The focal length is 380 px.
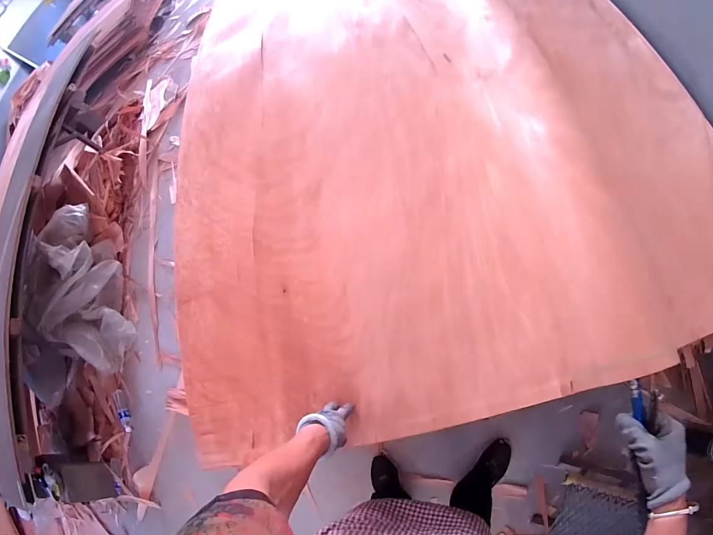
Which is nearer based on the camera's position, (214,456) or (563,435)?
(214,456)

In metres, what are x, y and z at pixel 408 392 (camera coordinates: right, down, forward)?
(0.089, 0.222, 0.651)

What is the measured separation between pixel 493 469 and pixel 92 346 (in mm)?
1987

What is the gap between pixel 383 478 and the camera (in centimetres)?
107.7

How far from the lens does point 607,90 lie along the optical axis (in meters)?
0.65

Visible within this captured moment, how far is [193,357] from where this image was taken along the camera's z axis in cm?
83.1

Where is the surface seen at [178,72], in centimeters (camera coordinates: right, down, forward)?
(-141.4, -144.9, 237.9)

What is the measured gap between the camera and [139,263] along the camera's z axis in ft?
5.97

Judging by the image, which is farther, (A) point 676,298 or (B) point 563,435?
(B) point 563,435

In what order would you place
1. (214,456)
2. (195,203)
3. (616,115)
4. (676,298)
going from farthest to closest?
(195,203)
(214,456)
(616,115)
(676,298)

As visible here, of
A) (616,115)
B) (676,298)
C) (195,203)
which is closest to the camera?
(676,298)

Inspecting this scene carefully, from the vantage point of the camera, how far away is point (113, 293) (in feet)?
5.65

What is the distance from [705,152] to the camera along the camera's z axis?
0.54 m

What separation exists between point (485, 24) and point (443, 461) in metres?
1.18

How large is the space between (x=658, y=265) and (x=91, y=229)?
7.618 feet

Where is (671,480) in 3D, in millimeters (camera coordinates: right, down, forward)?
(326, 231, 253)

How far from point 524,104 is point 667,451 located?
0.56 metres

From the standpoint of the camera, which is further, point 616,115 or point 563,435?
point 563,435

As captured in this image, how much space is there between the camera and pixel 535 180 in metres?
0.56

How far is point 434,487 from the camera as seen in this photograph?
1029mm

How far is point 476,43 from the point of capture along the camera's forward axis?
665 millimetres

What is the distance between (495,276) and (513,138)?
0.24m

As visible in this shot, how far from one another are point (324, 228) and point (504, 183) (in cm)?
36.5
